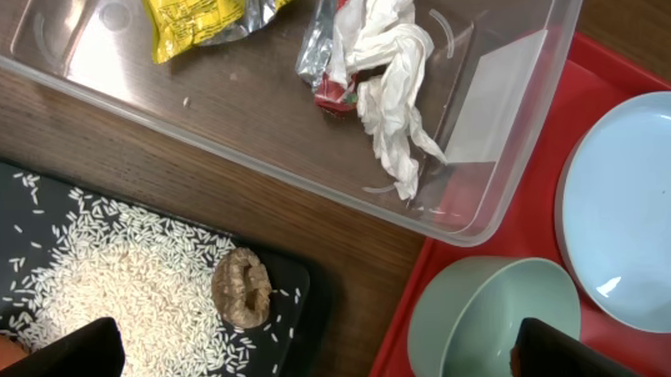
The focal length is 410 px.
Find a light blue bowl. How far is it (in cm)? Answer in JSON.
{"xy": [639, 209], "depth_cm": 32.6}
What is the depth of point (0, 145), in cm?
25.9
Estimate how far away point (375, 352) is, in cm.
29.6
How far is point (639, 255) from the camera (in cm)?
32.6
